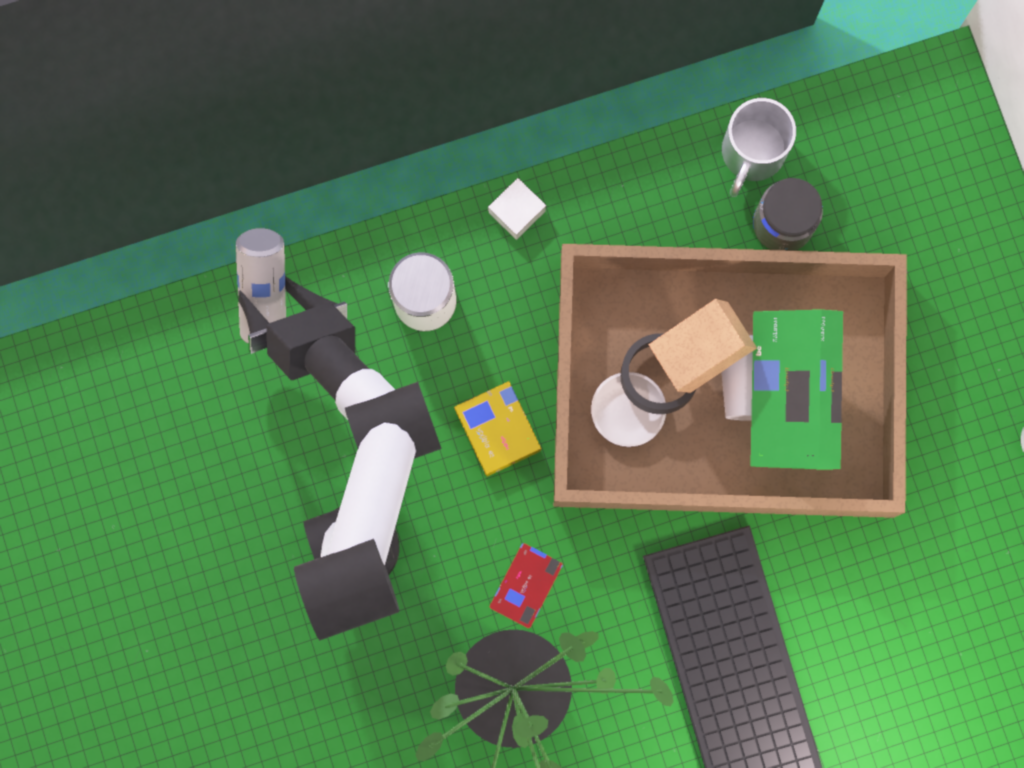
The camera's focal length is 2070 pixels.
Estimate the distance from the camera to the block at [517, 209]. Answer in m.
=> About 2.5 meters.
Can you tell how far the bowl at [624, 414] is from the camera? Answer in m.
=> About 2.4 meters.
Report the depth value at the box at [797, 389]. Answer in m.
=> About 2.3 meters.
What's the range from the camera to the keyboard at [731, 654]? Answer in m.
=> About 2.4 meters.
For this image, determine the depth of the surface at [316, 223]. Answer in m.
=> About 3.3 meters.
Which is at less depth: the surface at [585, 141] or the surface at [210, 412]?
=> The surface at [210, 412].
How far back from the lens is the surface at [708, 579]? Answer in m.
=> About 2.4 meters.
Guess how far the surface at [543, 206] is from the lens. Answer in m.
=> About 2.5 meters.
